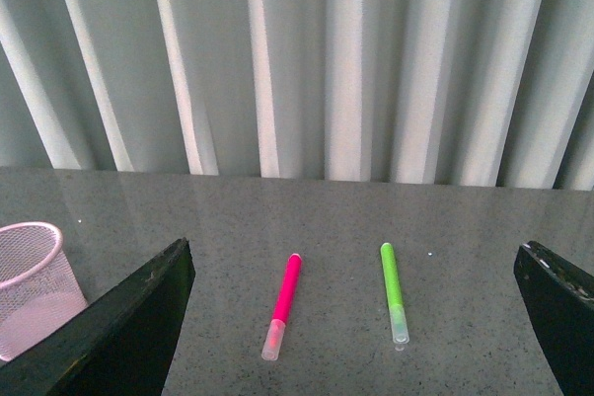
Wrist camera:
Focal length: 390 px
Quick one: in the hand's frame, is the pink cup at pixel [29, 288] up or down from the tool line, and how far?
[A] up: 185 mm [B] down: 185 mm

B

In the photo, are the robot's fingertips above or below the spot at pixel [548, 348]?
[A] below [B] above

B

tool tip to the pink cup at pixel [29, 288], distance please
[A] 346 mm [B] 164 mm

A

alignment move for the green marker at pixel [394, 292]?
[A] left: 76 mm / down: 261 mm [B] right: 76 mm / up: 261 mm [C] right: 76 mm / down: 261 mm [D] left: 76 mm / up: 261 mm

C

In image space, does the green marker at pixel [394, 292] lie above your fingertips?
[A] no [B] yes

A

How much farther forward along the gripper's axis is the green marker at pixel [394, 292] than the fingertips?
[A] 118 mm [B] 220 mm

B

